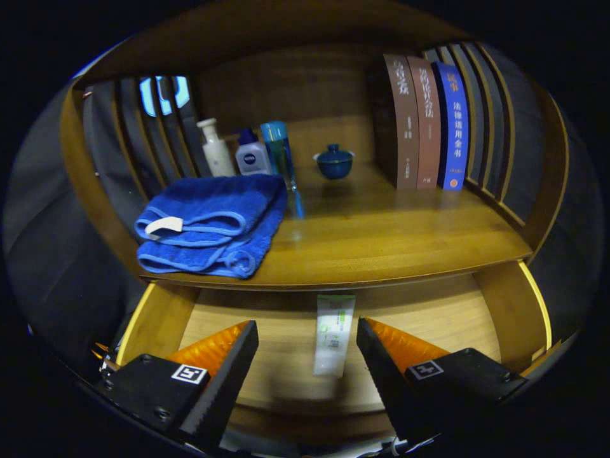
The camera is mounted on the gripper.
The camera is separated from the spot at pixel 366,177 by 36.7 centimetres.
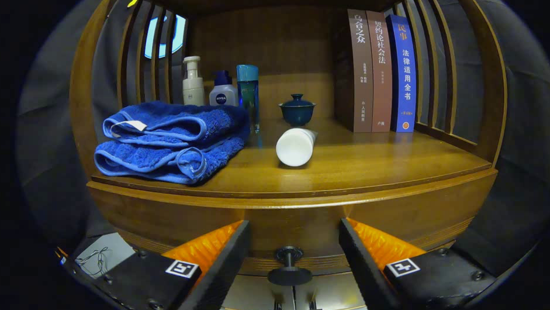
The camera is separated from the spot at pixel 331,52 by 39.2 centimetres.
